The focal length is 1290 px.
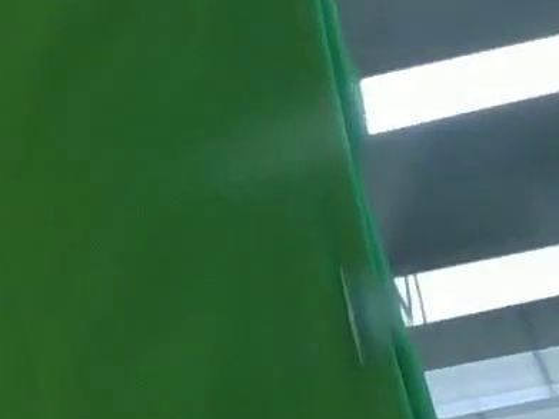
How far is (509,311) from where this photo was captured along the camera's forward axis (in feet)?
14.993

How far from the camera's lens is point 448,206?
450.4cm

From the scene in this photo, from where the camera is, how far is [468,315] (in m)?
4.569

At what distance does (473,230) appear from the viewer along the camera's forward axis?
14.767 feet
